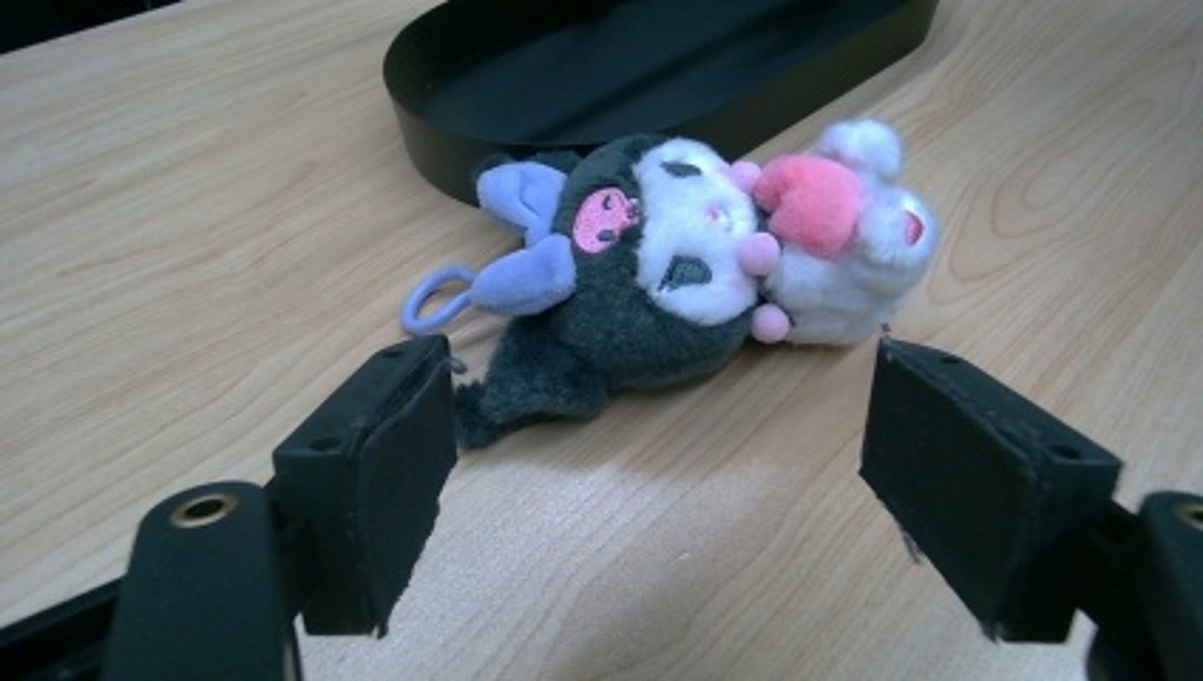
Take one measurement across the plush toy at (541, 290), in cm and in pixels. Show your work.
True size ~ 10.7 cm
Edge pixels: (421, 331), (760, 216)
Size in pixels = sqrt((760 - 421)**2 + (331 - 216)**2) = 358 px
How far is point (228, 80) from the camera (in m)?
0.314
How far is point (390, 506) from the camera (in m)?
0.078
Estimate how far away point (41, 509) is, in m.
0.161
